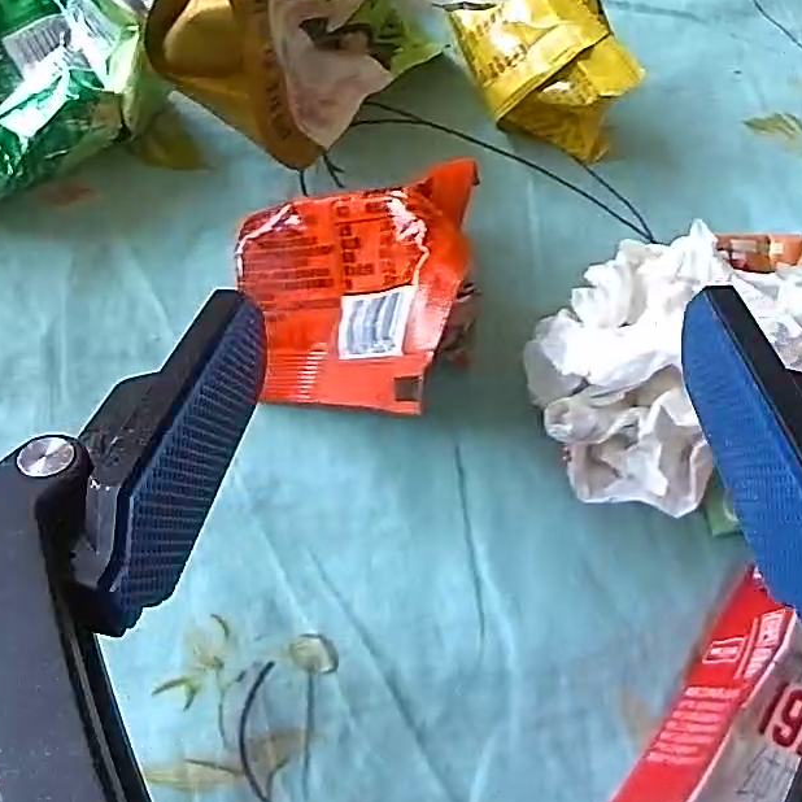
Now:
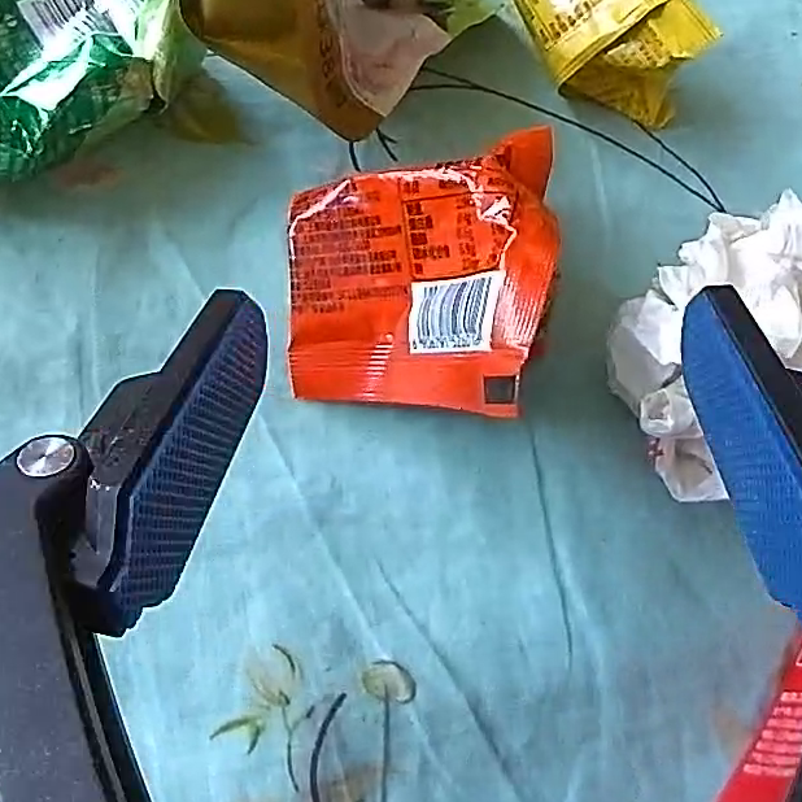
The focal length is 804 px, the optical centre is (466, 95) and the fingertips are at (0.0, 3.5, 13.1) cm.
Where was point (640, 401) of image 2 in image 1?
[545, 408]
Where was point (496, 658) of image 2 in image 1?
[413, 639]
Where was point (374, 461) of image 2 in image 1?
[309, 457]
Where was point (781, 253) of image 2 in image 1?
[676, 276]
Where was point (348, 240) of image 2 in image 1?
[288, 258]
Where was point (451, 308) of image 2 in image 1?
[373, 319]
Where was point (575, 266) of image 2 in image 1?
[500, 288]
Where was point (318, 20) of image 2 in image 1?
[265, 62]
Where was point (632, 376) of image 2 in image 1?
[539, 386]
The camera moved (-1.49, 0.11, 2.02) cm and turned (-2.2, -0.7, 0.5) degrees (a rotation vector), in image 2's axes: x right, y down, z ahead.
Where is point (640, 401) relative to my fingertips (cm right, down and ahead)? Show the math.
Same point in image 1: (545, 408)
Lens distortion: large, but it mostly cancels out here
With the camera's turn undone = (545, 408) rotated by (2.2, 0.7, -0.5) degrees = (556, 373)
Parallax in x = 556 - 640 = -84 px
Pixels from centre = 556 - 466 = 90 px
Depth = (focal length × move right - pixels from centre × move ahead) / parallax = (804 × (-1.49) - 90 × 2.02) / (-84) = (-1197.96 - 181.8) / (-84) = -1379.76 / (-84) = 16.4 cm
Right of the camera ≈ 3.8 cm
Down from the camera ≈ 6.7 cm
Offset = (right, down, depth) - fingertips = (3.8, 6.7, 16.4) - (0.0, 3.5, 13.1) = (3.8, 3.2, 3.3) cm
Between the fingers? no
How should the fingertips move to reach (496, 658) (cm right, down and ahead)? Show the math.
Same point in image 1: (413, 639)
Lens distortion: too large to triangulate
Estimated depth ≈ 13.3 cm
Right of the camera ≈ 0.6 cm
Down from the camera ≈ 11.4 cm
Offset = (right, down, depth) - fingertips = (0.6, 11.4, 13.3) - (0.0, 3.5, 13.1) = (0.6, 7.9, 0.2) cm
Between the fingers? no
